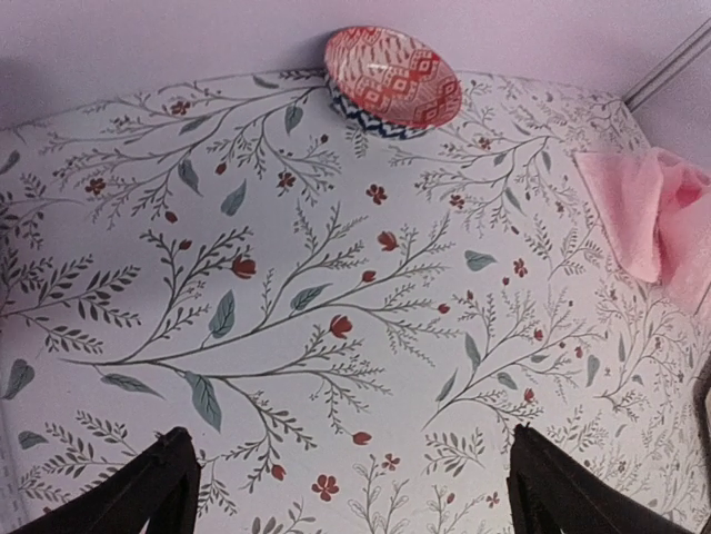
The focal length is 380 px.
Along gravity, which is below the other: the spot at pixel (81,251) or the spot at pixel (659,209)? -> The spot at pixel (81,251).
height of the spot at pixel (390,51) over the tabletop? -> 3.9 cm.
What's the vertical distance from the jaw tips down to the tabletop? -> 13.6 cm.
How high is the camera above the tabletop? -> 23.7 cm.
